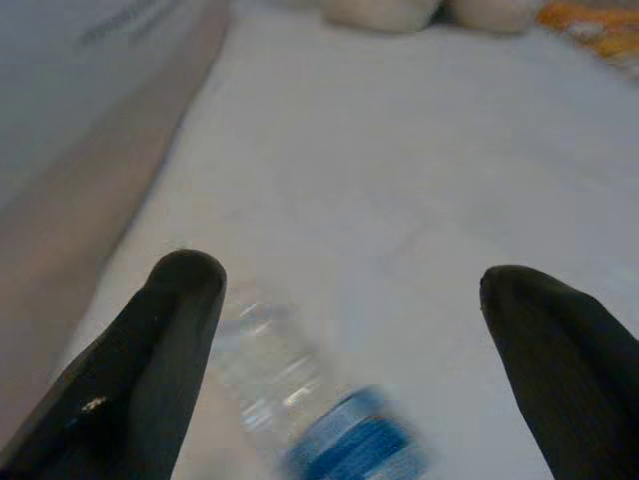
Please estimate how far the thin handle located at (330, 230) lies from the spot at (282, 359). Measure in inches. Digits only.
not in frame
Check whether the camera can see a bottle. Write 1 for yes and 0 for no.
1
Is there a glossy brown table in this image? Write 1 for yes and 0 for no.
0
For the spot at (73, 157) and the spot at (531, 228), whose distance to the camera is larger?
spot at (531, 228)
